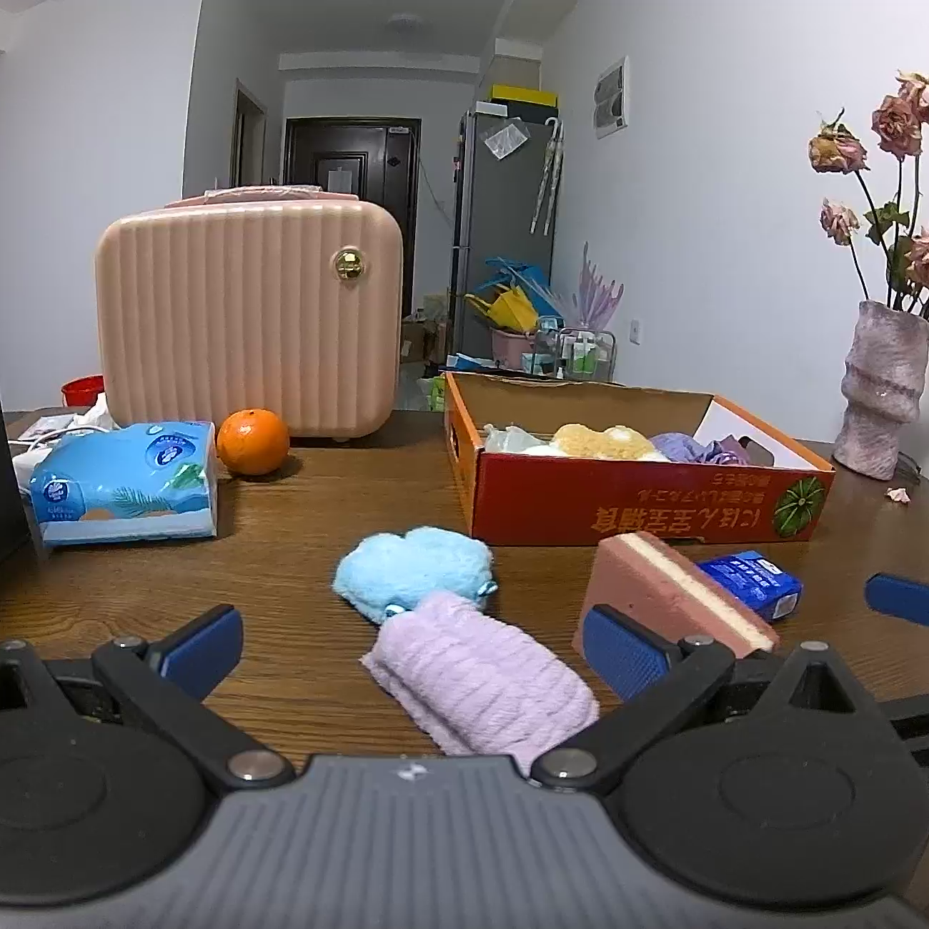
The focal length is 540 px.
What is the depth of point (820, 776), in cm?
4.5
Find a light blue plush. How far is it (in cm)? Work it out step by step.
Pixel: (414, 569)
Endpoints: (331, 586), (493, 561)
Apparent span = sqrt((493 - 331)^2 + (586 - 561)^2) = 164 px
Actual span: about 9.2 cm
Distance from the camera = focal length * actual span / apparent span = 540 * 9.2 / 164 = 30.3 cm
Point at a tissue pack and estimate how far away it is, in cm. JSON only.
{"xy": [125, 483], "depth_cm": 32.1}
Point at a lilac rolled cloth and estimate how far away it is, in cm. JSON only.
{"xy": [482, 679], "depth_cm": 19.2}
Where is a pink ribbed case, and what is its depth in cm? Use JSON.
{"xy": [250, 329], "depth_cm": 46.3}
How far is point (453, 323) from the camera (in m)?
3.13
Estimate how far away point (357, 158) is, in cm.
406.7
